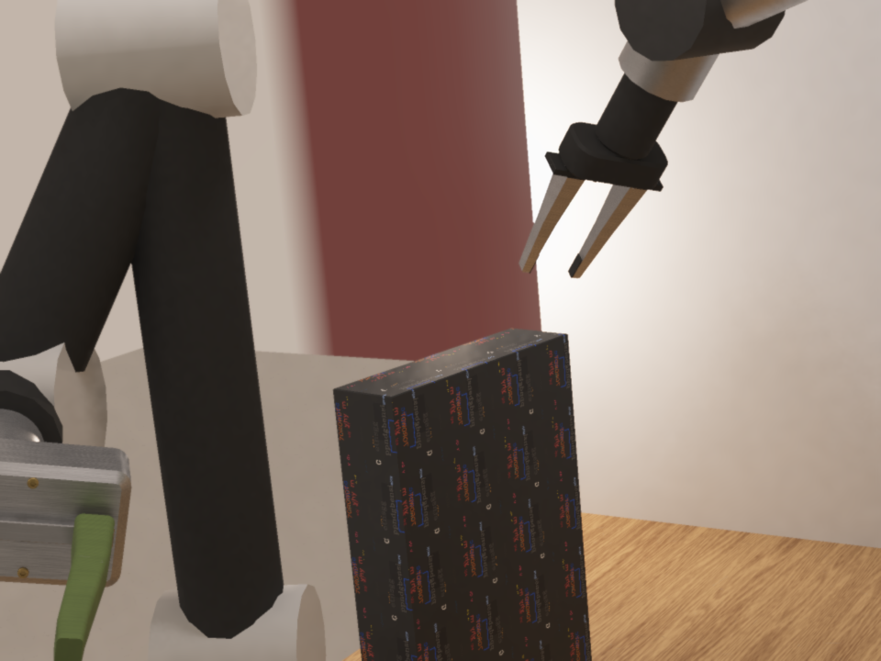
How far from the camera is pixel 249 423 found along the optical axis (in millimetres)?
873

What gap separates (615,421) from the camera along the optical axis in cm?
160.6

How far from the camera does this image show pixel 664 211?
152.1 centimetres

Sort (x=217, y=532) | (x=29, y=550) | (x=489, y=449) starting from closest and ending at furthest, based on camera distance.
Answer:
1. (x=29, y=550)
2. (x=217, y=532)
3. (x=489, y=449)

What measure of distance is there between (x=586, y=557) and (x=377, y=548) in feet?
1.665

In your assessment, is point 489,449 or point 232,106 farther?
point 489,449

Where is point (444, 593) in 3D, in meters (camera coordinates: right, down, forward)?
(0.003, 0.182, 1.070)

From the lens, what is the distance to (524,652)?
114.3 cm

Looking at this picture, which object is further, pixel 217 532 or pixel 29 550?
pixel 217 532

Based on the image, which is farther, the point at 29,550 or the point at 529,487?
the point at 529,487

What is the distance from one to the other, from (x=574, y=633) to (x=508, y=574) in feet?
0.338

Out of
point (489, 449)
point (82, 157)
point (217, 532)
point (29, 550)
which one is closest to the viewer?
point (29, 550)

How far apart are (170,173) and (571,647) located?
54.6cm

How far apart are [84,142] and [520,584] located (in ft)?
1.621

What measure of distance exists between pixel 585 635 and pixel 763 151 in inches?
20.23

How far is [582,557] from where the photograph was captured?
1.189 metres

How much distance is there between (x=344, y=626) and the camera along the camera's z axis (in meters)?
3.758

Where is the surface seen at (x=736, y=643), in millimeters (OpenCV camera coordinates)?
(249, 263, 1298)

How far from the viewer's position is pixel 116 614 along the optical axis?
13.014ft

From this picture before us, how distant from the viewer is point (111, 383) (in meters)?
6.555

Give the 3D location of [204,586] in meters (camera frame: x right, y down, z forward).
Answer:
(-0.135, 0.146, 0.884)

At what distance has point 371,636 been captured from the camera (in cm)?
108.1

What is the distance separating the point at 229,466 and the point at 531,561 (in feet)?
1.129
